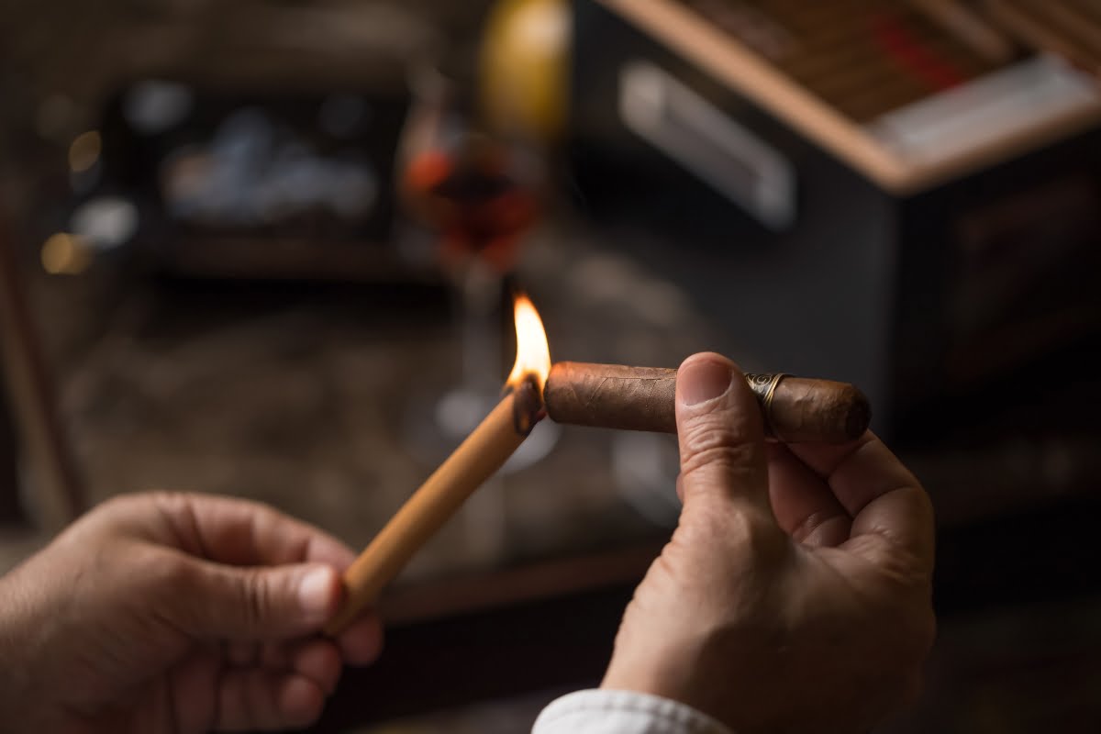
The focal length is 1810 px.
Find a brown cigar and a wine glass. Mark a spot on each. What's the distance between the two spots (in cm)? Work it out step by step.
Brown cigar: at (659, 399), depth ≈ 47.2 cm
Wine glass: at (472, 262), depth ≈ 82.5 cm
Gap across the image ≈ 8.5 cm
Depth gap = 82.5 − 47.2 = 35.3 cm
Straight-line distance = √(gap across the image² + depth gap²) = √(8.5² + 35.3²) = 36.3 cm
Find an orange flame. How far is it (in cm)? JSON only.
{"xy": [529, 346], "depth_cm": 48.7}
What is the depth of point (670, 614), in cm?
47.3
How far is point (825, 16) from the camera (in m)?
0.751
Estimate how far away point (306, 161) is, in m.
0.862
